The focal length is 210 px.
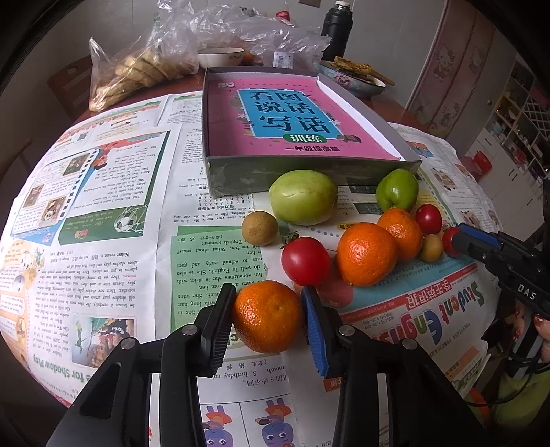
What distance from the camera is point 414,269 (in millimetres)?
155

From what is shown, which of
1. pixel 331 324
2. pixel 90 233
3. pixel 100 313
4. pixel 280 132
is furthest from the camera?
pixel 280 132

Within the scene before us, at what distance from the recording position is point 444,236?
0.160 m

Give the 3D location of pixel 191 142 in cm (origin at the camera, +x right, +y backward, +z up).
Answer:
(-8.8, -21.0, 10.4)

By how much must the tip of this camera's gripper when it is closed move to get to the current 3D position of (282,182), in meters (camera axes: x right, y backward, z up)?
(0.008, -0.014, 0.071)

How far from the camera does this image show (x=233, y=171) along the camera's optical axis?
14.9 centimetres

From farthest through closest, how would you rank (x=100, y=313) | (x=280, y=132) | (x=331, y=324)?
(x=280, y=132) > (x=100, y=313) > (x=331, y=324)

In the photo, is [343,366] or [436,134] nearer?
[343,366]

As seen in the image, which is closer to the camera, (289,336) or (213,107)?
(289,336)

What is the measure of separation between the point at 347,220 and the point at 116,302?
19.1 cm

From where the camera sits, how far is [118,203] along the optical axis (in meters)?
0.154

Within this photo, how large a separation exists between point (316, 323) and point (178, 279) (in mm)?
92

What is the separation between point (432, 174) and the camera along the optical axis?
0.838ft

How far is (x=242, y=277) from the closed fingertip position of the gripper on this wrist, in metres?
0.020

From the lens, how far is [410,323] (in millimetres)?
127

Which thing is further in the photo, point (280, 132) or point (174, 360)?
point (280, 132)

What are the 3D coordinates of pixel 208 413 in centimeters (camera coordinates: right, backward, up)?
(-3.6, -8.6, -10.2)

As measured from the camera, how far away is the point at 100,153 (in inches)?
7.56

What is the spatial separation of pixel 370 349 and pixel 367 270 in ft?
0.204

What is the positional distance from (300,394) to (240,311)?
0.211 ft

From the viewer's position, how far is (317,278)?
123 millimetres

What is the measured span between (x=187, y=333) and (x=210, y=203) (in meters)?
0.116

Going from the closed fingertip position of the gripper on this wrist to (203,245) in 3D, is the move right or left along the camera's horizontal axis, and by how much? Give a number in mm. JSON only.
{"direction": "left", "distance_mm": 47}

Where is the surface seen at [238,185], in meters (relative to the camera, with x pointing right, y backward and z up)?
(-0.026, -0.163, 0.040)

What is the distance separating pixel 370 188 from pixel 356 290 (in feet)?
0.388

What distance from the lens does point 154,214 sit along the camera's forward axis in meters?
0.153

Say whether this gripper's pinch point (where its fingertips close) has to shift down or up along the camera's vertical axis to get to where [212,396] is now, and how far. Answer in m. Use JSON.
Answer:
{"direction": "down", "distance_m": 0.057}
